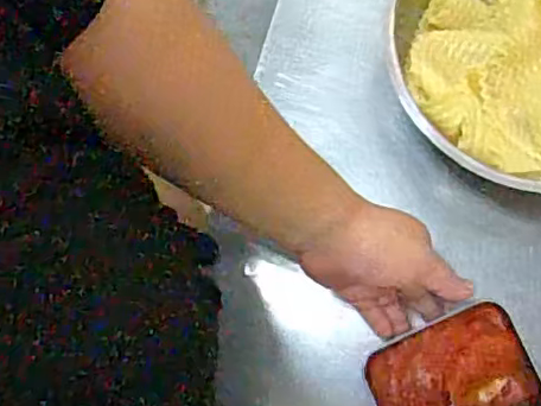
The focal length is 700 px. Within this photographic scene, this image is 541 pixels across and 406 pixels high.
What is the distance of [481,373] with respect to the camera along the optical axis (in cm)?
55.3

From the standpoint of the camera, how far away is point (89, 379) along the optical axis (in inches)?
15.91

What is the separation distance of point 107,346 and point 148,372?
2.8 cm

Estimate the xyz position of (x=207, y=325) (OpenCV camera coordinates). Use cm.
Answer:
(-3.7, 7.3, 42.8)

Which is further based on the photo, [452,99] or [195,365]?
[452,99]

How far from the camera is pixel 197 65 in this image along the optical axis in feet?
1.310

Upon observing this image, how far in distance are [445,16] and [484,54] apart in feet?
0.164

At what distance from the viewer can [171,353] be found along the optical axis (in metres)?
0.420

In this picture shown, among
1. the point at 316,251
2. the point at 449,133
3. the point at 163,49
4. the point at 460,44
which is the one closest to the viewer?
the point at 163,49

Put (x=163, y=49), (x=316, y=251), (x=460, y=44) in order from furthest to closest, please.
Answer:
(x=460, y=44) → (x=316, y=251) → (x=163, y=49)

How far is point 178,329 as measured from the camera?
42.2 cm

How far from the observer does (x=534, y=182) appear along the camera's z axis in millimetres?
533

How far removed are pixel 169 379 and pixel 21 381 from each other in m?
0.078

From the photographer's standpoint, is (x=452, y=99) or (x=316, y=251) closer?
(x=316, y=251)

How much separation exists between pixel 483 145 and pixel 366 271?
157mm

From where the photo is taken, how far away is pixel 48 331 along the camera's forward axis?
39.8cm

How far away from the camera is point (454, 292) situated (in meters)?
0.509

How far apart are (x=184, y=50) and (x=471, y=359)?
0.339 meters

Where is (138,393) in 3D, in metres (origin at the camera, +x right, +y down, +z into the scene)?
(-0.074, 0.107, 0.411)

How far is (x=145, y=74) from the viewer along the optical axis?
0.388 metres

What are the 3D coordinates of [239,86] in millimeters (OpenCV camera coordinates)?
(-18, -69, 411)

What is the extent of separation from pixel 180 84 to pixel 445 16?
12.64 inches

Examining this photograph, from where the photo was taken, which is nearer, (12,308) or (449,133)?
(12,308)
